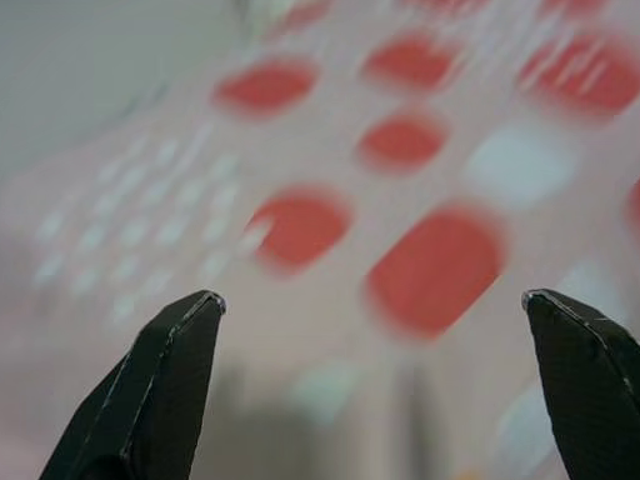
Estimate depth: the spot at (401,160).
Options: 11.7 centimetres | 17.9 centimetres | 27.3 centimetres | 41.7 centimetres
27.3 centimetres
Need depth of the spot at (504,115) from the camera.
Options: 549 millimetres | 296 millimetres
296 millimetres
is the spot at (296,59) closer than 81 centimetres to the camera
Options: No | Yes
Yes
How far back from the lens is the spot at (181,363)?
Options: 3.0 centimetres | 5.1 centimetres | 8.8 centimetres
8.8 centimetres
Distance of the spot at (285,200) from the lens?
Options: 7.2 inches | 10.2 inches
10.2 inches
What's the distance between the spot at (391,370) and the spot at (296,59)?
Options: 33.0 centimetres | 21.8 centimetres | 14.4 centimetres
21.8 centimetres
